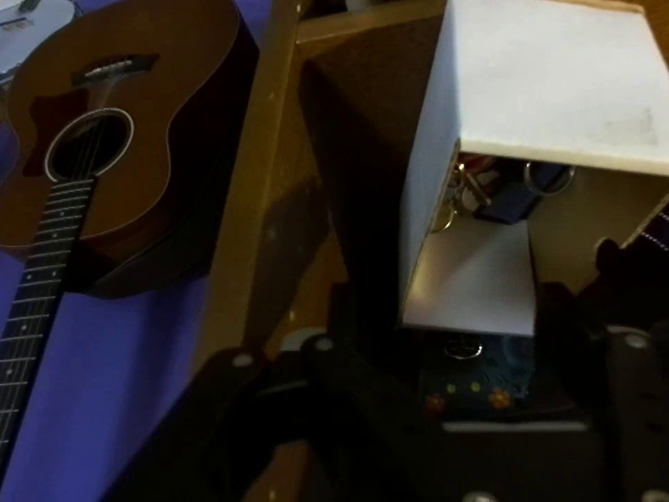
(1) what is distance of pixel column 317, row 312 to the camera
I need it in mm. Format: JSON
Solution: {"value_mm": 231}
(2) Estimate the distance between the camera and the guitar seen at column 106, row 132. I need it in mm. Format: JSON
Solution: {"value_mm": 686}
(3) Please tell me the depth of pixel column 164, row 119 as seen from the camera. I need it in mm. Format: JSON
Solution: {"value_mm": 663}
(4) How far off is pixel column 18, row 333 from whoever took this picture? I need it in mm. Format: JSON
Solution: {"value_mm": 549}
